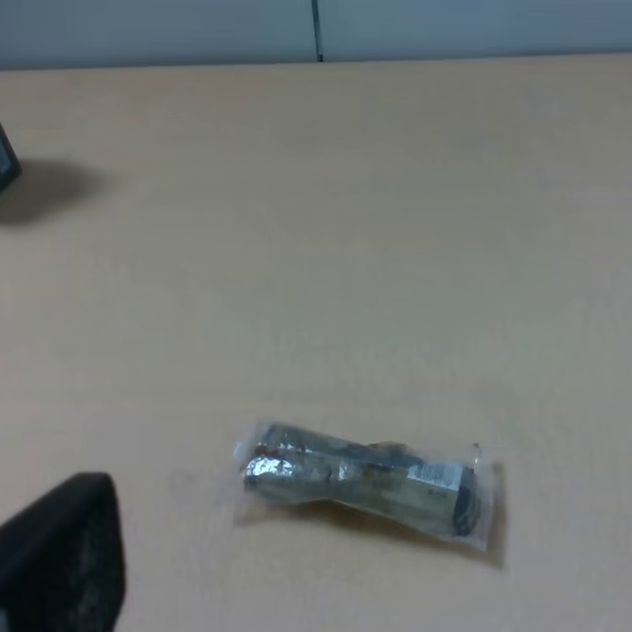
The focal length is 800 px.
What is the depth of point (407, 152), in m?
0.590
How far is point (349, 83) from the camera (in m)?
0.645
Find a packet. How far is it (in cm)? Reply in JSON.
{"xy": [369, 477], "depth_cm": 37.5}
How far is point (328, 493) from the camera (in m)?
0.375
